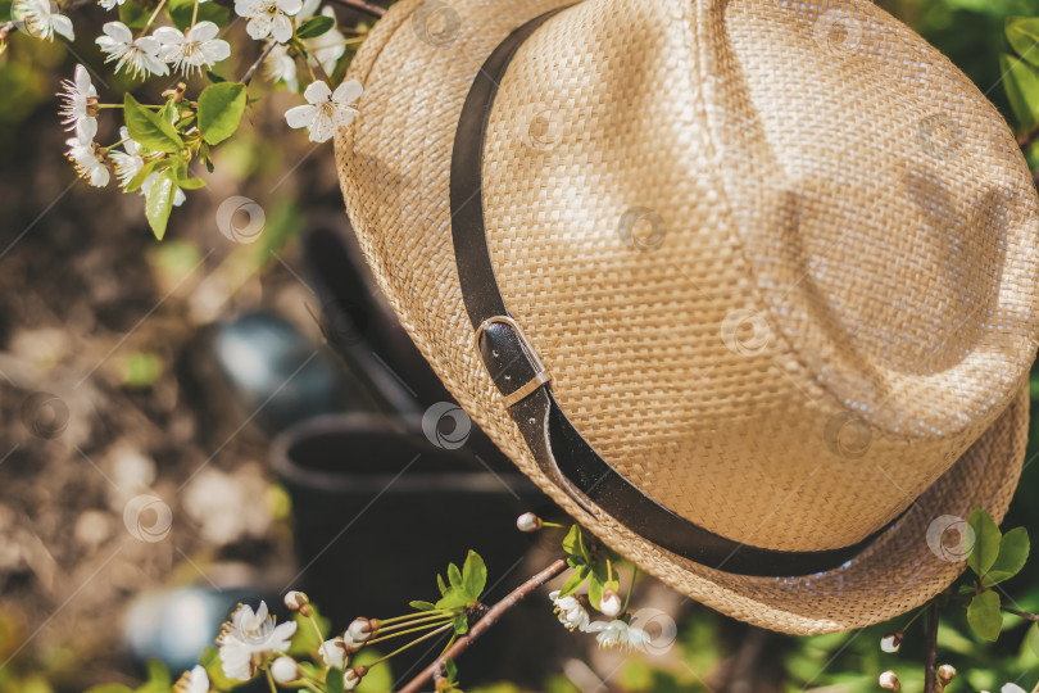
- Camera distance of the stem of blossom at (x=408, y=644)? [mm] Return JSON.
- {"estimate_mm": 292}
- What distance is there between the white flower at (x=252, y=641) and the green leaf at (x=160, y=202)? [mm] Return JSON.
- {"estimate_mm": 142}
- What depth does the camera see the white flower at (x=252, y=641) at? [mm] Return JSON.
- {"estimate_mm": 298}
